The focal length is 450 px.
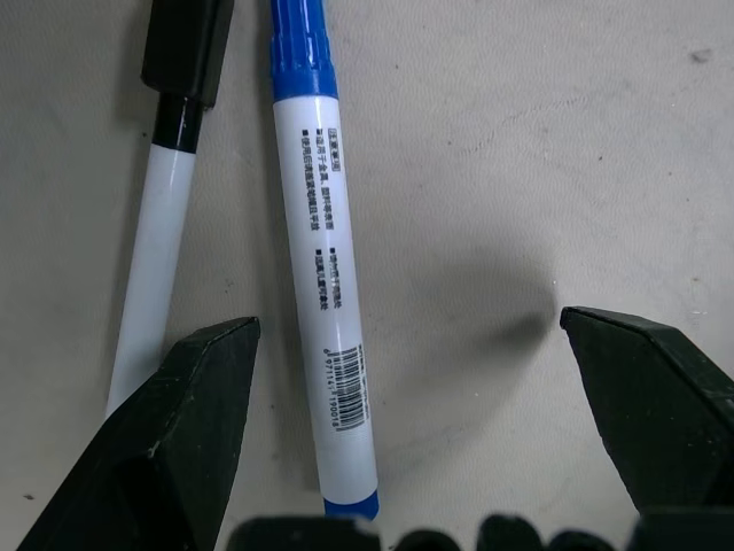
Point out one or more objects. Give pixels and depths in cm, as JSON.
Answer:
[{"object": "blue-capped marker", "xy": [321, 247], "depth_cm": 9.3}, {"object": "black-capped marker", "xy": [161, 219], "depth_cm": 9.1}]

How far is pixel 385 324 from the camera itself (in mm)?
111

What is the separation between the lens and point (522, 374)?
11.6 cm

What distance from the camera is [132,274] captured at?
0.094 m

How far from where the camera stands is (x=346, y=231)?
9.6cm

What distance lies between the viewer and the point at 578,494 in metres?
0.125

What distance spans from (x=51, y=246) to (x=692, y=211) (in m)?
0.152

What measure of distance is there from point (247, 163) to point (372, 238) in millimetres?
33

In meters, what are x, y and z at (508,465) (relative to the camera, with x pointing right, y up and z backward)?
(0.039, -0.051, -0.122)

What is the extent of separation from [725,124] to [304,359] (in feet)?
0.372

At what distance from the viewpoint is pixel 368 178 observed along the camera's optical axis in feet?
0.338

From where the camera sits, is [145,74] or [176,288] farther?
[176,288]

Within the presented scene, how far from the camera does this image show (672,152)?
0.107m

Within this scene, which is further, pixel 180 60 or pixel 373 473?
pixel 373 473

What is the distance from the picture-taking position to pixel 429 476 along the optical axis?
4.79 inches

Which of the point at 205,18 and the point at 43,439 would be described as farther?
the point at 43,439

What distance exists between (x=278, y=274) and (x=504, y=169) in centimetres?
5.8

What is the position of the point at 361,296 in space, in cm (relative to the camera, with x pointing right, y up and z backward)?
(-0.1, -0.4, -10.9)
